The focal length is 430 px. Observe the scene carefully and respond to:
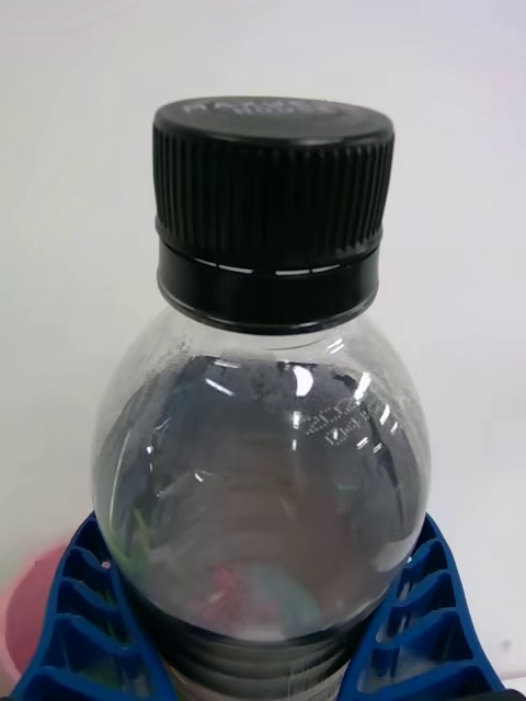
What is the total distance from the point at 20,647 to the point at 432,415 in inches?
14.78

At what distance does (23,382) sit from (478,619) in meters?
0.57

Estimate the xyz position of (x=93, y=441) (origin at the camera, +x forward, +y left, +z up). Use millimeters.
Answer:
(325, 127, -68)

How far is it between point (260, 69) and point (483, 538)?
1.717ft

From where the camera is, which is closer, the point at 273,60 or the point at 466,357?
the point at 273,60

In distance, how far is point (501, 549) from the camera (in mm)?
502

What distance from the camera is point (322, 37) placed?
32.1cm

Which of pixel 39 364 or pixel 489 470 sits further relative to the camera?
pixel 489 470

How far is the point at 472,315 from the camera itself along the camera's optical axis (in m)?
0.41

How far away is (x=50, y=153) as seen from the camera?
0.959 feet

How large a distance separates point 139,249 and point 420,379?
0.28m

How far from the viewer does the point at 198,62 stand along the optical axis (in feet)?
1.00

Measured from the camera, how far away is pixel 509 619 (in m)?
0.54

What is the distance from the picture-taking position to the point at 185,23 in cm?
29.6

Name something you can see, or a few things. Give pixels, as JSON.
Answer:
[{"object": "bottle", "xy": [264, 460]}]

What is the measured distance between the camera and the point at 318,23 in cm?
31.8

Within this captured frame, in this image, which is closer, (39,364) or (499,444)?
(39,364)

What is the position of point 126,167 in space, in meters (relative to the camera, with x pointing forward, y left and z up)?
(0.305, 0.096, 0.133)
